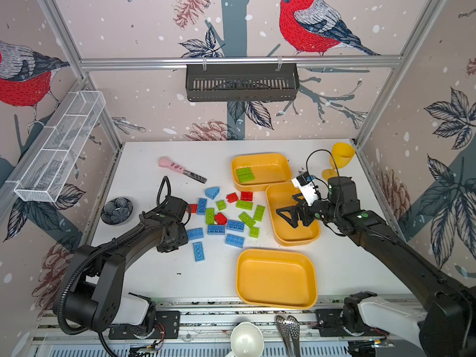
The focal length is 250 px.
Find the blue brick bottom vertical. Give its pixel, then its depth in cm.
(198, 248), 89.9 cm
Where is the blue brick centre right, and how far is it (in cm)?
(232, 225), 94.9 cm
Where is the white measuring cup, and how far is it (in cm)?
(247, 342), 70.9 cm
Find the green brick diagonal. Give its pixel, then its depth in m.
(244, 217), 0.982 m
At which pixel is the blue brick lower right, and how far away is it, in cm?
(232, 240), 91.0 cm
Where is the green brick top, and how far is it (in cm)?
(248, 206), 100.7 cm
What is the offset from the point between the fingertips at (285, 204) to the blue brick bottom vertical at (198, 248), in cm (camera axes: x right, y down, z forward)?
-29.0, 17.0, 7.6
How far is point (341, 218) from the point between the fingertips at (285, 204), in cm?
21.5
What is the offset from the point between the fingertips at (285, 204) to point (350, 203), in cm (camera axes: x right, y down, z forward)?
12.3, -3.1, -18.2
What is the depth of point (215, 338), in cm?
72.8
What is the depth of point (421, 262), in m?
0.48
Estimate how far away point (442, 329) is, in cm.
40.1
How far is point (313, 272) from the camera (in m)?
0.85
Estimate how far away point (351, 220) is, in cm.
59.7
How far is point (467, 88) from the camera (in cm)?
68.9
